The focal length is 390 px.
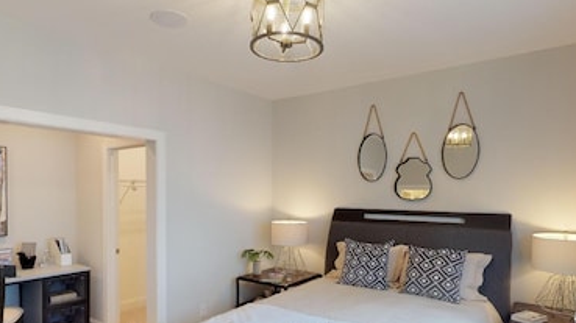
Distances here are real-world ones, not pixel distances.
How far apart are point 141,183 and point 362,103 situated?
297cm

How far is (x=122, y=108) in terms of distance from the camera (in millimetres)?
3150

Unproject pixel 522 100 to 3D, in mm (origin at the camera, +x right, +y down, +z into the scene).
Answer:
(1852, -460, 3164)

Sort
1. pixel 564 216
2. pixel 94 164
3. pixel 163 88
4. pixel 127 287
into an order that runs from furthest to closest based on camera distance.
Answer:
1. pixel 127 287
2. pixel 94 164
3. pixel 163 88
4. pixel 564 216

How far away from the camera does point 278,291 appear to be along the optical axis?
3653 millimetres

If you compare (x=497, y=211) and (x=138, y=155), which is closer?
(x=497, y=211)

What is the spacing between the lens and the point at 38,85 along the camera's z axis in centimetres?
267

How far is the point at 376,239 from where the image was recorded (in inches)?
143

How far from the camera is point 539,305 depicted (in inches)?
115

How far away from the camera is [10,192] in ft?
12.5

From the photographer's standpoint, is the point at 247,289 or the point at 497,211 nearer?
the point at 497,211

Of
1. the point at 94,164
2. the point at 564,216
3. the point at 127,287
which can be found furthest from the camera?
the point at 127,287

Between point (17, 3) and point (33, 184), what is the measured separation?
88.3 inches

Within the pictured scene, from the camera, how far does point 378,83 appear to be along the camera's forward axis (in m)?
3.90

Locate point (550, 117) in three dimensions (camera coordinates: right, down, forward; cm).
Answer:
(200, -31, 304)

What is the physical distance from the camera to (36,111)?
104 inches

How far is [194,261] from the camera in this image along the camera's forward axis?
12.0 feet

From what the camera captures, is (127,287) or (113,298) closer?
(113,298)

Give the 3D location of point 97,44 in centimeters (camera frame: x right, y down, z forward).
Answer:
(-143, -86, 301)

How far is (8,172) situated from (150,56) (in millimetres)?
1973

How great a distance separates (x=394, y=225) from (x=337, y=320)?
146 centimetres

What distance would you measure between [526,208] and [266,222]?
260cm

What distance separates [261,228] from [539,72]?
2.98 m
